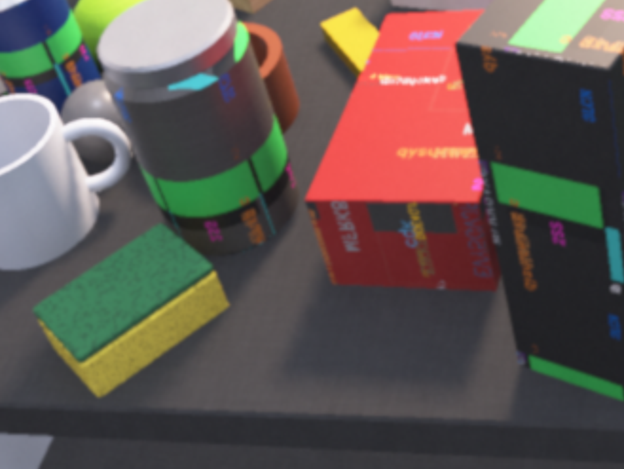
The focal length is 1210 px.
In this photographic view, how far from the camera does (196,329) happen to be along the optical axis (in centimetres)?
70.3

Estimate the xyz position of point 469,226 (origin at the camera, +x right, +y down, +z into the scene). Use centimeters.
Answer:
(8.2, -0.4, 64.0)

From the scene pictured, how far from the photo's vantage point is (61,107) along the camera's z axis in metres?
0.864

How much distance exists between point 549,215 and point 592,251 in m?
0.024

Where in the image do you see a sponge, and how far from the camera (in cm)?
(131, 308), 67.9 cm

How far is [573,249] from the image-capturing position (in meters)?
0.539

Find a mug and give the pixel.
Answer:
(29, 192)

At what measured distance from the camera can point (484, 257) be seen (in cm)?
65.2

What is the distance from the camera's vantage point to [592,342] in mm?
576

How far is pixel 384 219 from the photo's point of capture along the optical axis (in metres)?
0.655

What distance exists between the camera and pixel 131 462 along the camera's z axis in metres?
1.513

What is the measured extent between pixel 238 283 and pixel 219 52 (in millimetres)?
143

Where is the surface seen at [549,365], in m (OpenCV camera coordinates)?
(0.119, 0.066, 0.610)

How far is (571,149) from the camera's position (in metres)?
0.498
